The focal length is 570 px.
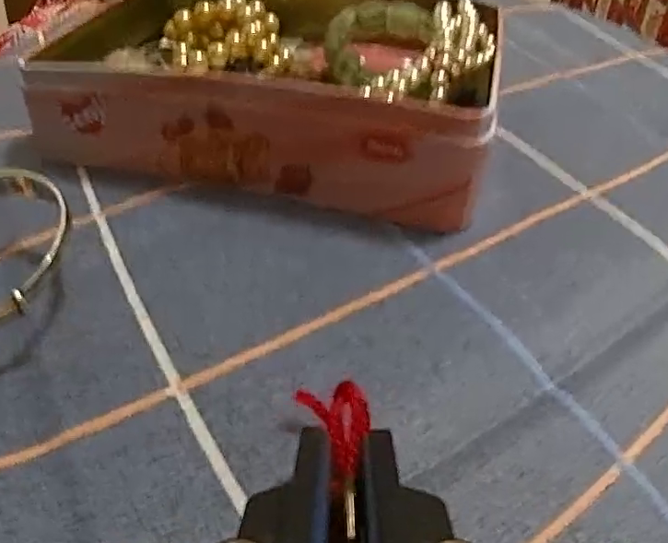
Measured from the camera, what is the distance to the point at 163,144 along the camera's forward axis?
21.3 centimetres

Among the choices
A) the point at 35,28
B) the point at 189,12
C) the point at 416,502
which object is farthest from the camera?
the point at 35,28

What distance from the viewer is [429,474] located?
0.137 meters

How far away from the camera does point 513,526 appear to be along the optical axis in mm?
126

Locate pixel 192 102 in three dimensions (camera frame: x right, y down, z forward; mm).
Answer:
(-52, -62, 197)

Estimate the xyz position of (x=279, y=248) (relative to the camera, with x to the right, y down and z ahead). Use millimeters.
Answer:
(-19, -8, 196)

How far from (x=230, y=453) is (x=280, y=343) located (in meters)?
0.039

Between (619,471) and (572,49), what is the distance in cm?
31.6

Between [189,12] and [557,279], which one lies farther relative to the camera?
[189,12]

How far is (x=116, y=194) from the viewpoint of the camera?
21.6 cm

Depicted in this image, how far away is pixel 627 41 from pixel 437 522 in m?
0.423

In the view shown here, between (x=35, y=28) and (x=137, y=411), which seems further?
(x=35, y=28)

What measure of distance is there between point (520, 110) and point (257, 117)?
0.157 m

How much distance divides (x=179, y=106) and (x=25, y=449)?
0.131m

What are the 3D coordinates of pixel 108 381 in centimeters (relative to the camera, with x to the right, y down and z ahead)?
(-6.5, 3.1, 15.2)

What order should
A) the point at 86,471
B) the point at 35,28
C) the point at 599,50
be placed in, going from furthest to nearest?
the point at 35,28 > the point at 599,50 > the point at 86,471

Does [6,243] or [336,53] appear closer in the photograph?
[6,243]

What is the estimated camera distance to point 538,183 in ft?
0.767

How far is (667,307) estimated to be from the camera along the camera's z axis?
0.598 ft

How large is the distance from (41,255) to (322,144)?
0.362 ft

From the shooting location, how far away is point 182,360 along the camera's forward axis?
0.160m

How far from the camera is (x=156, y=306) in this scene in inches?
6.87

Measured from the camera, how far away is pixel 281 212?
210mm
